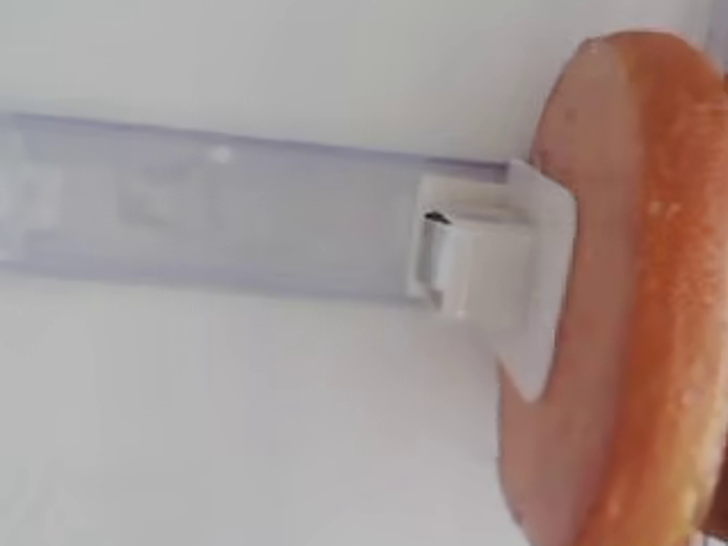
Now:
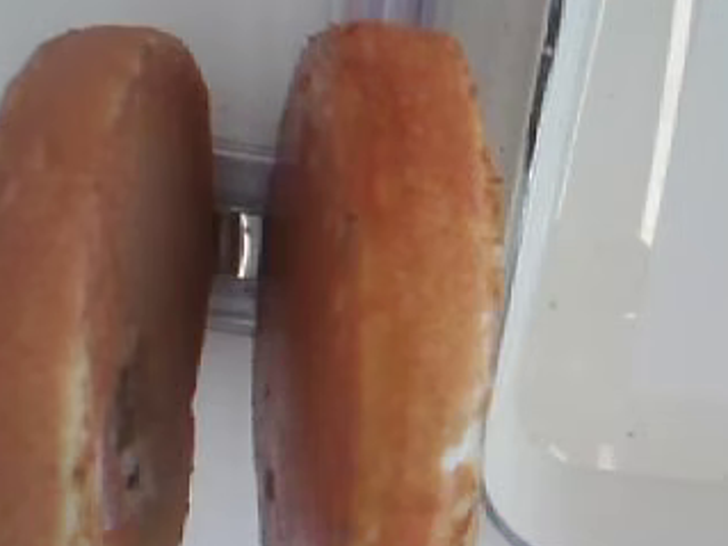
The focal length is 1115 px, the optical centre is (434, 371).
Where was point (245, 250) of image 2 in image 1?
hidden
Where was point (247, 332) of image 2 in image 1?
hidden
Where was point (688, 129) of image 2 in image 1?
out of view
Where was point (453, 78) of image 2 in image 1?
out of view
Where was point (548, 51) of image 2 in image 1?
out of view
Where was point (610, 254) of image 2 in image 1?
out of view
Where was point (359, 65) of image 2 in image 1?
out of view
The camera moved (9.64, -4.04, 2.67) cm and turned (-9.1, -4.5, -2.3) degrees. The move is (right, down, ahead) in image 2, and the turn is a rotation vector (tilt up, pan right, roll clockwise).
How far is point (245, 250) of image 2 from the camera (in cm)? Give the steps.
Match in image 1: hidden, so can't triangulate
Depth by eye ≈ 21.3 cm
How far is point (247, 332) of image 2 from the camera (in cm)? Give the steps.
Match in image 1: hidden, so can't triangulate
Depth by eye ≈ 22.2 cm
